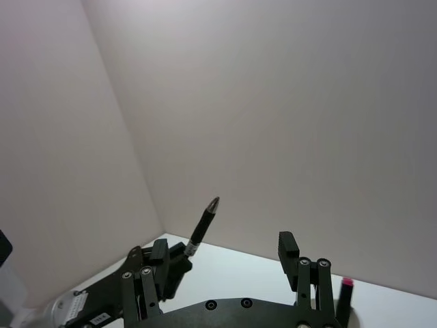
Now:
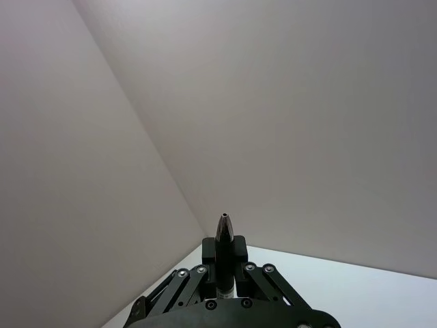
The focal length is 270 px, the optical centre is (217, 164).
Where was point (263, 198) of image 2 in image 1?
[224, 200]
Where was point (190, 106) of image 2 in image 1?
[175, 110]
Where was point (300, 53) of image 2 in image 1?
[275, 90]
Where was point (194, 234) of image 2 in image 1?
[154, 226]
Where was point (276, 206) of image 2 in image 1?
[235, 208]
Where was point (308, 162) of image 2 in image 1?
[267, 174]
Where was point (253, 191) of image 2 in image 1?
[217, 193]
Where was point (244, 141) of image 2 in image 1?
[218, 149]
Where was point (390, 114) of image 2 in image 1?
[330, 148]
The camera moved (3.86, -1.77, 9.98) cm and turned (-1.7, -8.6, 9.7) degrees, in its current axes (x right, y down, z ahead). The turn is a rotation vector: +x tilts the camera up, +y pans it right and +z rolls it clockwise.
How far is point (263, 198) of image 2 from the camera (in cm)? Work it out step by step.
Match in image 1: (224, 200)
Lens distortion: small
Corrected for the turn = (224, 200) rotated by (1.7, 8.6, -9.7) degrees = (270, 187)
Shift in y = 187 − 198 = -11 px
Pixels from centre = 187 − 164 = 23 px
Depth = (focal length × move down − pixels from centre × move ahead) / shift = (270 × (-1.77) − 23 × 9.98) / (-11) = (-477.9 − 229.54) / (-11) = -707.44 / (-11) = 64.3 cm
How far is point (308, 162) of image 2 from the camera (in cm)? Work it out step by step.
Match in image 1: (267, 174)
Lens distortion: small
Corrected for the turn = (267, 174) rotated by (1.7, 8.6, -9.7) degrees = (311, 154)
Shift in y = 154 − 162 = -8 px, too small to triangulate
Depth by eye ≈ 48.1 cm
